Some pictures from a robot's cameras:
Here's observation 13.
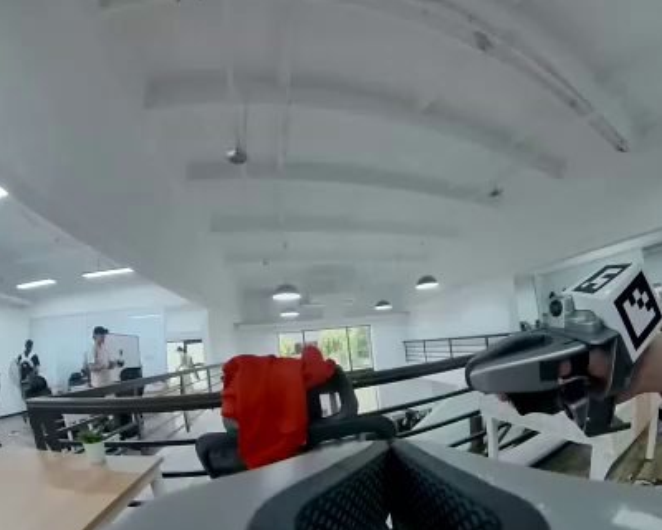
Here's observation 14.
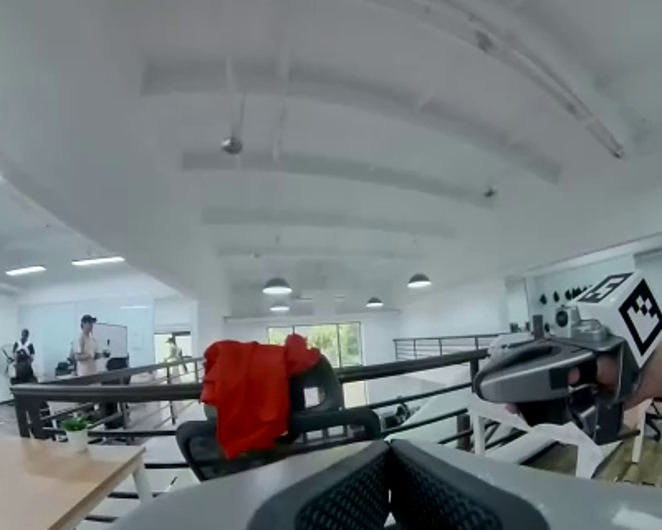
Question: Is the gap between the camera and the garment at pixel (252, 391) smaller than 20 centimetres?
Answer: no

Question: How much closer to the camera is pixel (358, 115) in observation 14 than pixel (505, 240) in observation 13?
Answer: 176 centimetres

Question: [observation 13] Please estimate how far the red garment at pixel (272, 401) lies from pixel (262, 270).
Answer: 655 centimetres

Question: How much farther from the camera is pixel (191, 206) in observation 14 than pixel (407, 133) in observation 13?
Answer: 141 centimetres

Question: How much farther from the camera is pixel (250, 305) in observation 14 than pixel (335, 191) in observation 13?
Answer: 331 centimetres

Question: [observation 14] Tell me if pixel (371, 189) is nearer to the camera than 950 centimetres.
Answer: yes

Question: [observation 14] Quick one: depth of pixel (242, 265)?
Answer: 671 centimetres

